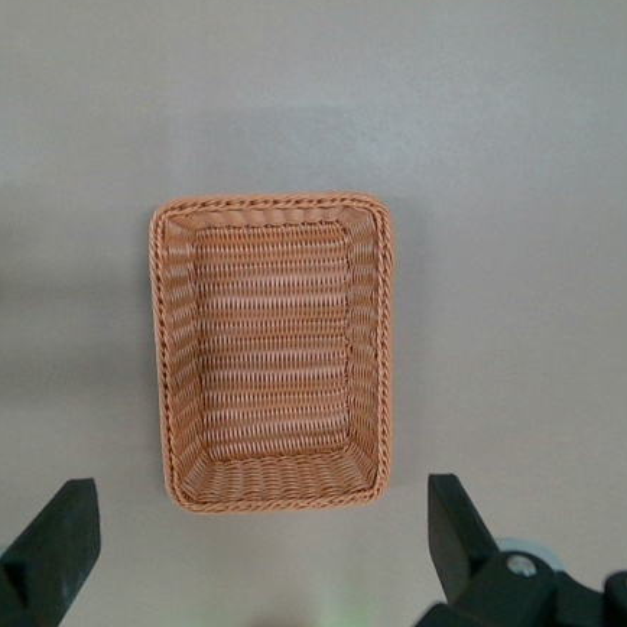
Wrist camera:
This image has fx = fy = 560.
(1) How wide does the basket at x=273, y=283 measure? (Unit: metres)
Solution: It measures about 0.242 metres.
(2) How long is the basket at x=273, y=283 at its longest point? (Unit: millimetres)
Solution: Around 344 millimetres long.
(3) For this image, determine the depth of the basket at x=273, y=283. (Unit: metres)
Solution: Estimated at 0.623 metres.
